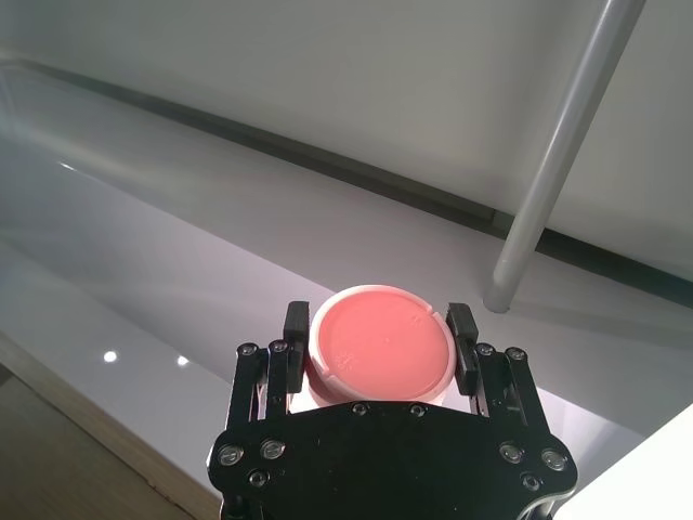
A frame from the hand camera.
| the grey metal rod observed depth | 49.8cm |
